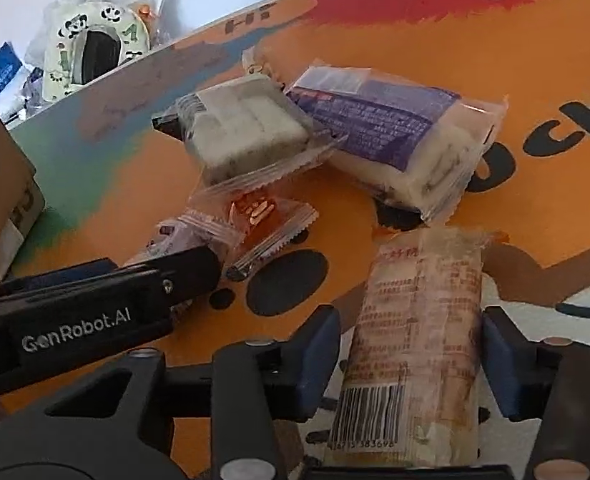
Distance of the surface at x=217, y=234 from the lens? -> 8.6 inches
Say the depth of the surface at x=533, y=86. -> 9.6 inches
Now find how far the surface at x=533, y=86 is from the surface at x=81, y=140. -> 14.4 inches
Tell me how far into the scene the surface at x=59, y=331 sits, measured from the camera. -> 5.2 inches
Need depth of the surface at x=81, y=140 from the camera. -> 17.3 inches
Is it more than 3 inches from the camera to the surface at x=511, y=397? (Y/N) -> Y
